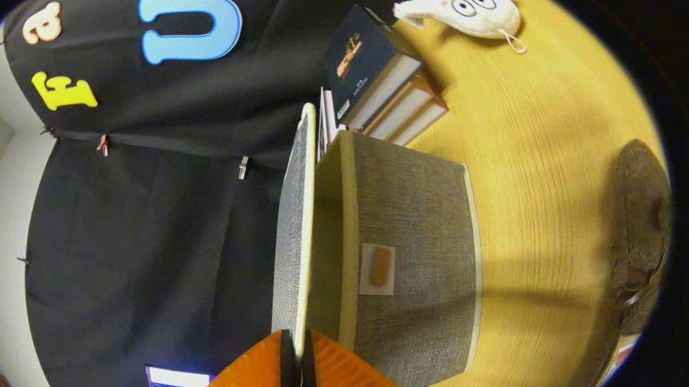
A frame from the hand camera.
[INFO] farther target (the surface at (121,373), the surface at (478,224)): The surface at (121,373).
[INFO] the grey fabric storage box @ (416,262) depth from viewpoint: 0.20 m.
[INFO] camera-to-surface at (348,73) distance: 0.37 m.
